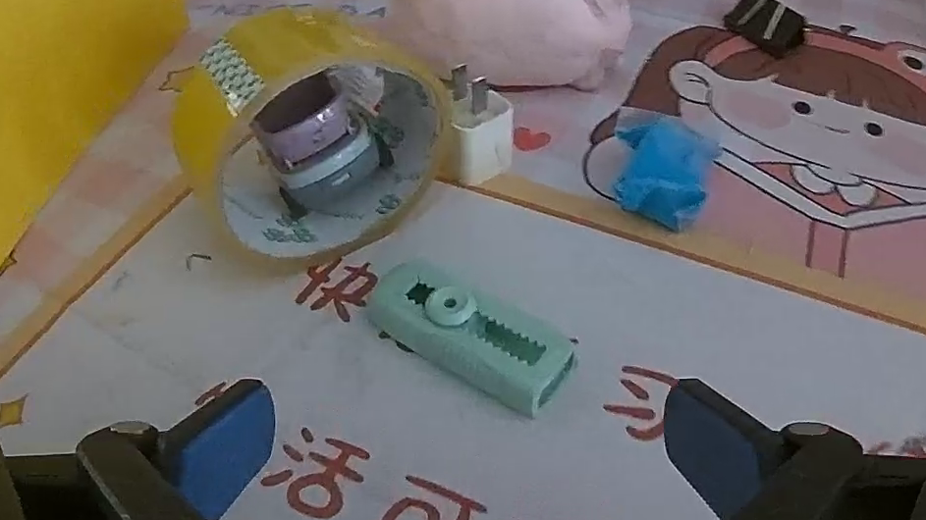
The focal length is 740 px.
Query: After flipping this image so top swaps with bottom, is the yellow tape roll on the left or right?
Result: Left.
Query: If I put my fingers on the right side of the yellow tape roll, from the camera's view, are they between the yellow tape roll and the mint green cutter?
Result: Yes.
